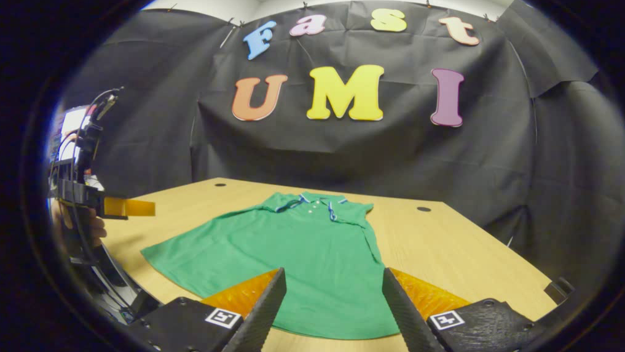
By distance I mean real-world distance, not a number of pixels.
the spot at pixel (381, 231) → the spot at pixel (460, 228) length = 26.0 cm.
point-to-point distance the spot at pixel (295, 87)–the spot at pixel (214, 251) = 87.3 cm.
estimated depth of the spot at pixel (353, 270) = 27.4 cm.
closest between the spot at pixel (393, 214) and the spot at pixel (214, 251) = The spot at pixel (214, 251).
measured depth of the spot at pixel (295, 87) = 88.2 cm.
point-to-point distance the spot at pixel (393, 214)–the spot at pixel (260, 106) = 83.3 cm.
